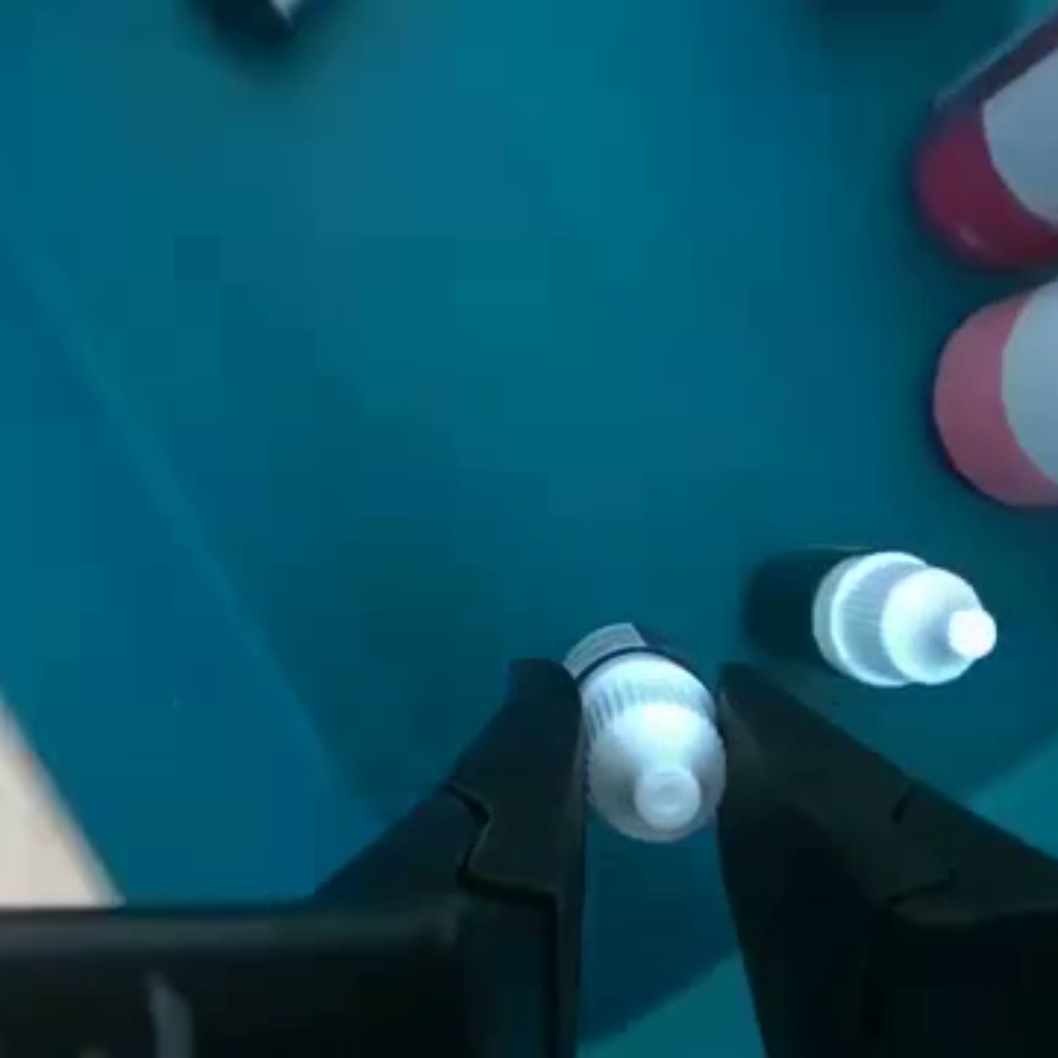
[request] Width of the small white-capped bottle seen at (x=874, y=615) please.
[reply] ~1.9 cm.
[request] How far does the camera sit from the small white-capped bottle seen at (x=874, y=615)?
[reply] ~13.6 cm.
